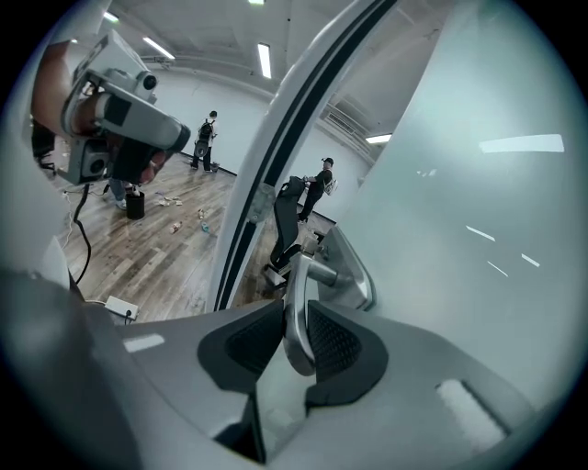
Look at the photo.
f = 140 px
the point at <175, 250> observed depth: 1056 mm
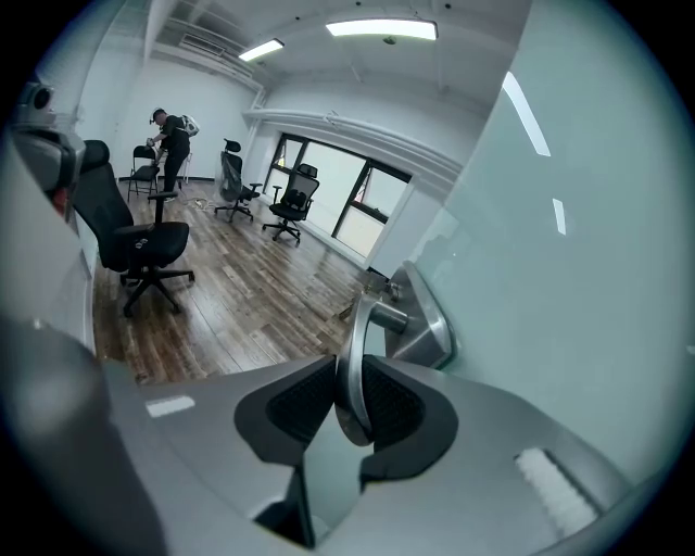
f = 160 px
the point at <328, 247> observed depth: 2845 mm
